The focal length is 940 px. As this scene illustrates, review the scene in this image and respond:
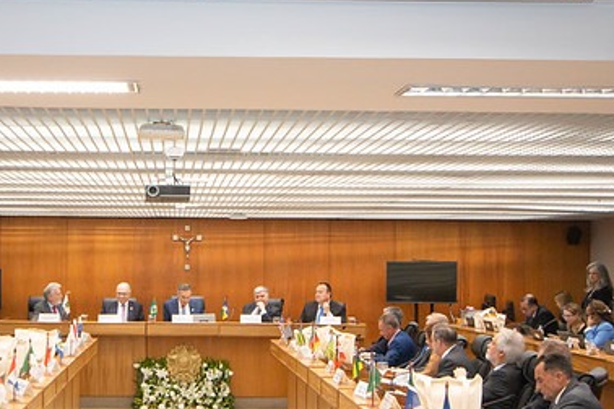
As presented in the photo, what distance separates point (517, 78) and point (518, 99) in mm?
672

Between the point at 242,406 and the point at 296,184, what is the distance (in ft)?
10.5

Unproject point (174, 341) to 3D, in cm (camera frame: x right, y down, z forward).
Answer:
(-169, 176, 1191)

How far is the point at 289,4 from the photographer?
3.95 m

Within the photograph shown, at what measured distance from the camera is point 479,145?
7558 millimetres

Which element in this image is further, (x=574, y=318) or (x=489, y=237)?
(x=489, y=237)

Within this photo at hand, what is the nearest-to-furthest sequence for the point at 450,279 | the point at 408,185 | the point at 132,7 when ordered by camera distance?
1. the point at 132,7
2. the point at 408,185
3. the point at 450,279

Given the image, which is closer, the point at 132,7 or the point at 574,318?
the point at 132,7

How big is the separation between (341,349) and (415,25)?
4.75 m

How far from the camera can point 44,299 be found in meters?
14.1

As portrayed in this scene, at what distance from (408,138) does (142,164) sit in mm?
2824

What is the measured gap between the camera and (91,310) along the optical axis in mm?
15803

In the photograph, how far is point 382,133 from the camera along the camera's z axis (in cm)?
697

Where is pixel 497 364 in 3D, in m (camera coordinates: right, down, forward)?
(1.50, 1.28, 7.65)

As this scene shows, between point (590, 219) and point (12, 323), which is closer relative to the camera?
point (12, 323)

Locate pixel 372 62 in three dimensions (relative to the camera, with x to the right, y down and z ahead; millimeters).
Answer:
(271, -599, 4095)

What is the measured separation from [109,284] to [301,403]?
21.6 feet

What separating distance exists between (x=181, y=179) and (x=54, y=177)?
1478 millimetres

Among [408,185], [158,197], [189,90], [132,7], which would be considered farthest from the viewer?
[408,185]

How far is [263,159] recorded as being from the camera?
8493 mm

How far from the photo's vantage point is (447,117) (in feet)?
20.7

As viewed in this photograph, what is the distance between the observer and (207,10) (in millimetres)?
3922

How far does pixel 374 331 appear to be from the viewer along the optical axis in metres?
16.3
